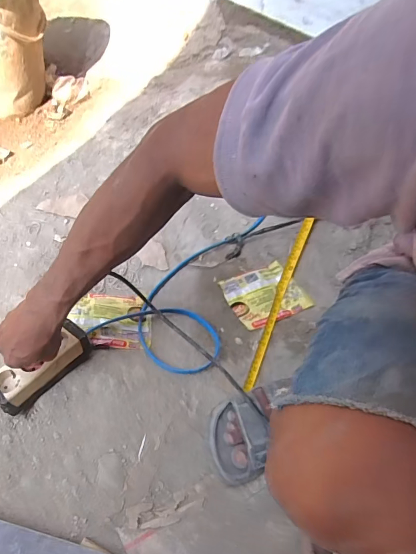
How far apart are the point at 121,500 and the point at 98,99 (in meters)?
1.18

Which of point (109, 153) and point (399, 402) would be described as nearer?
point (399, 402)

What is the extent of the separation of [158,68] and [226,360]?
6.192 feet

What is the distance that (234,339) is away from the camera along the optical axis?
672mm

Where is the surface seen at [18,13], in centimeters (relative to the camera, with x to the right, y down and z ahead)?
(-46.8, -61.9, 94.5)

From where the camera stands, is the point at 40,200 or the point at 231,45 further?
the point at 231,45

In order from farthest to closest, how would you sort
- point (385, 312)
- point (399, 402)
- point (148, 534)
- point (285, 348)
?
point (285, 348)
point (148, 534)
point (385, 312)
point (399, 402)

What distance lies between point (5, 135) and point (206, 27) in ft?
2.25

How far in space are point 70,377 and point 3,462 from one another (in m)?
0.15

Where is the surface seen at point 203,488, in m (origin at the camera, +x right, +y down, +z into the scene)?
(-0.009, 0.292, 0.493)

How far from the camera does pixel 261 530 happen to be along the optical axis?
496 millimetres

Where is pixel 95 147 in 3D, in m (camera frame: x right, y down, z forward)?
(-0.317, -0.334, 1.047)

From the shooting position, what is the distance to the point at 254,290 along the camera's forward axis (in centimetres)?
73.7

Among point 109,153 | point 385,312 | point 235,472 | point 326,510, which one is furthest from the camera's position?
point 109,153

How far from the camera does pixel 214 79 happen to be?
119.1 centimetres

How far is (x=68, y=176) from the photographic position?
3.075 feet

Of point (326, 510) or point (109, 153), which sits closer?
point (326, 510)

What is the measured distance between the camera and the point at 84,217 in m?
0.37

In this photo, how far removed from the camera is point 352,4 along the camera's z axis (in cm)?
142.0

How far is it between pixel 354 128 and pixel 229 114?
0.11 meters

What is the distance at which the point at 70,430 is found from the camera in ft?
1.59

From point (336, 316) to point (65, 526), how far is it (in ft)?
1.29

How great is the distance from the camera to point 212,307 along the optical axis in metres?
0.70
